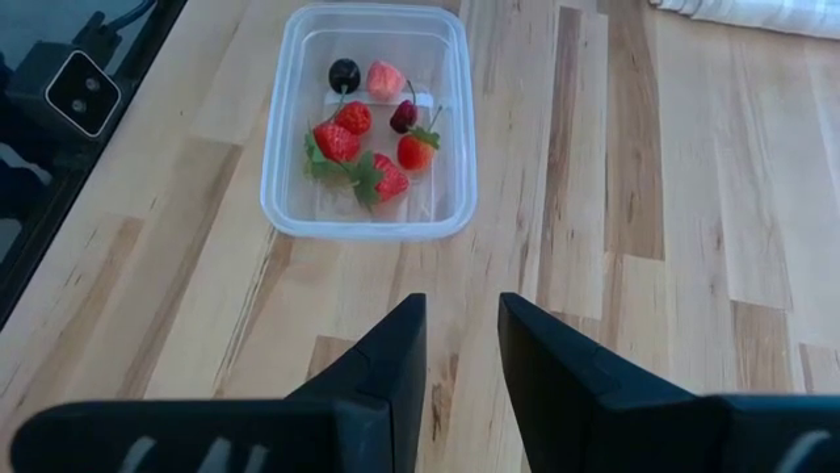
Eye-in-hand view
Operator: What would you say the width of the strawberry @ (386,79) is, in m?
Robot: about 0.026 m
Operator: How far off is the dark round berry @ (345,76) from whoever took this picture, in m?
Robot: about 0.314 m
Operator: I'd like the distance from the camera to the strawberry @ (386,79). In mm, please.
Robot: about 311 mm
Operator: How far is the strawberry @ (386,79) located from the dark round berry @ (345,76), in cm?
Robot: about 3.1 cm
